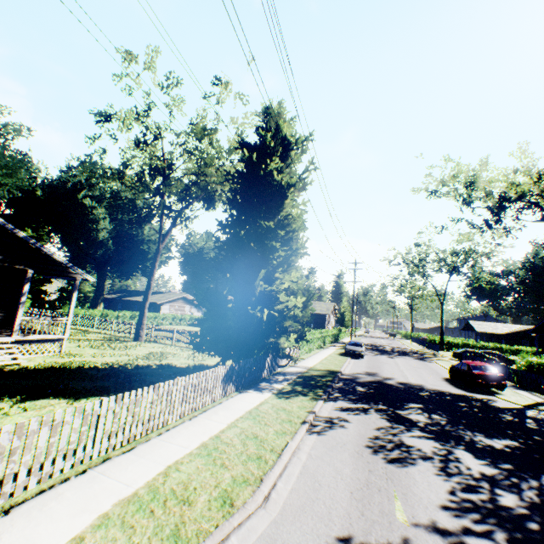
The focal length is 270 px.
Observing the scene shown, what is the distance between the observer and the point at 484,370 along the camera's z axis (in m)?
17.7

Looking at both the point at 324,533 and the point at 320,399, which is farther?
the point at 320,399

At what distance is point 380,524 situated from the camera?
4812 millimetres

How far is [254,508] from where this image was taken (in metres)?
4.83

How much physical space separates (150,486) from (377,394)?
11.9 meters

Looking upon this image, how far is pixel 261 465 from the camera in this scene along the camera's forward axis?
612cm

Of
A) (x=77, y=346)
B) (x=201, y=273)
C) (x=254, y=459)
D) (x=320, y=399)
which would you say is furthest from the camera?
(x=201, y=273)

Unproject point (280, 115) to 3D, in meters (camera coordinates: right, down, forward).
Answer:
(0.48, -9.39, 16.28)

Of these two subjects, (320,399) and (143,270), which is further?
(143,270)

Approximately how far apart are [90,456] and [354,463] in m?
6.07

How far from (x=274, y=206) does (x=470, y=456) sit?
13444 millimetres

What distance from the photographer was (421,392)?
15328mm

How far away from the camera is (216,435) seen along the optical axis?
7.33m

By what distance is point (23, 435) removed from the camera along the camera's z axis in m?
4.55

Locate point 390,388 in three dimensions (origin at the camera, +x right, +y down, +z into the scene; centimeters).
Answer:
(673, 664, 1545)

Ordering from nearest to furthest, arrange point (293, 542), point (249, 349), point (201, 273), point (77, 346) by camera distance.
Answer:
point (293, 542) < point (249, 349) < point (77, 346) < point (201, 273)

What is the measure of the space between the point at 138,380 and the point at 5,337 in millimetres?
7918

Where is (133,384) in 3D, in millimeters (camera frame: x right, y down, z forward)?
(-5816, 4713, 11383)

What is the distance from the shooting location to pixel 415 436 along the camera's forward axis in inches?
352

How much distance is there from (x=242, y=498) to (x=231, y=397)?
5909mm

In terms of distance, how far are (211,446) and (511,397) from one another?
18409 mm

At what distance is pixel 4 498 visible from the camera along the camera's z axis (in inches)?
170

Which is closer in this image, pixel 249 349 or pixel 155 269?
pixel 249 349
